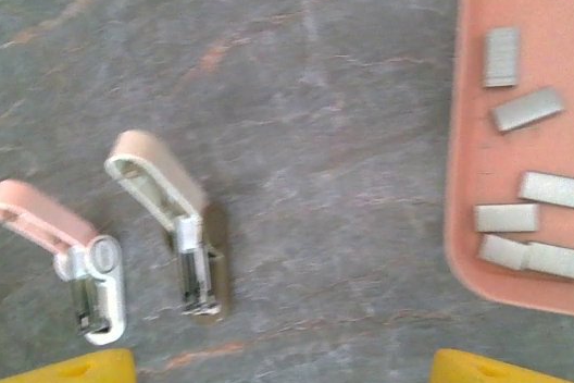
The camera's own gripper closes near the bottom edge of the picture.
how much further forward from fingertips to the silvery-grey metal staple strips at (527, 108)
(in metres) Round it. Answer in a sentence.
In the pointing direction, the distance still to close between the jaws and the silvery-grey metal staple strips at (527, 108) is 0.12 metres.

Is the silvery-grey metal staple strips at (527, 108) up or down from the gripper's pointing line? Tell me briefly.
It's up.

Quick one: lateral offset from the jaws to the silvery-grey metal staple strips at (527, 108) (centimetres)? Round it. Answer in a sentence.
The horizontal offset in the image from the tool tip to the silvery-grey metal staple strips at (527, 108) is 11 centimetres right.

